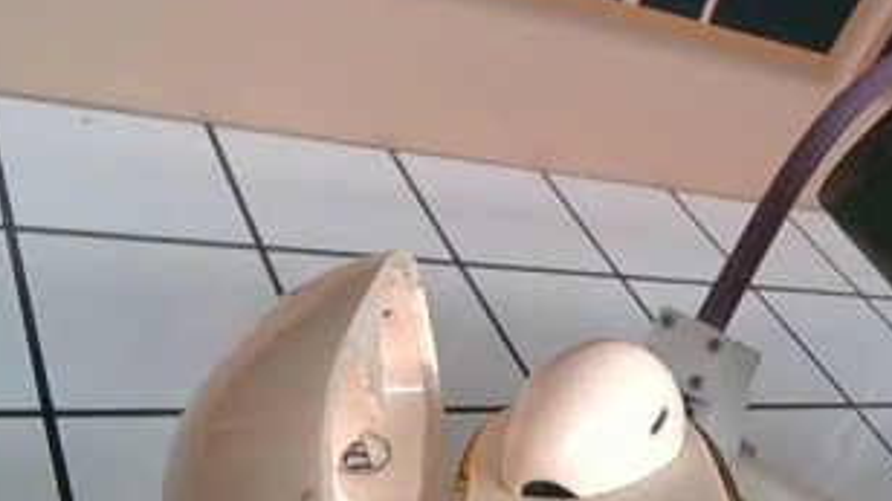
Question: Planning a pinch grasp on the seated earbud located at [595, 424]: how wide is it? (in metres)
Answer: 0.014 metres

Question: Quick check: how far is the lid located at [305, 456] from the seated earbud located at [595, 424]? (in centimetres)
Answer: 3.1 centimetres

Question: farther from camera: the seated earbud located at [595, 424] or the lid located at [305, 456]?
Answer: the seated earbud

